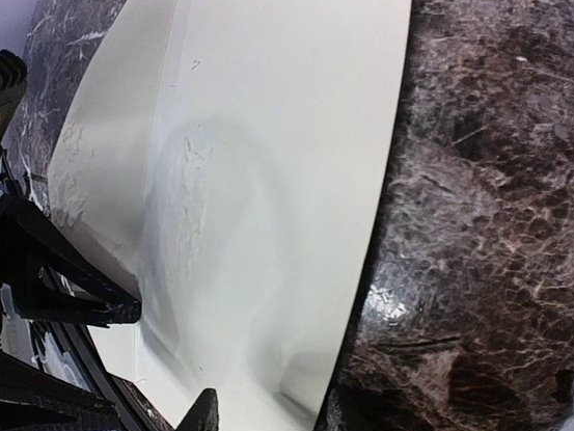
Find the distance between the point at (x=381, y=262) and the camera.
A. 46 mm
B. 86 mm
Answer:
B.
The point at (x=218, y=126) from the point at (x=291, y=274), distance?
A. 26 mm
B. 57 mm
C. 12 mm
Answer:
B.
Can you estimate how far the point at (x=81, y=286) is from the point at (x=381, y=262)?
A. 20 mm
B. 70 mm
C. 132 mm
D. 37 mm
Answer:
C.
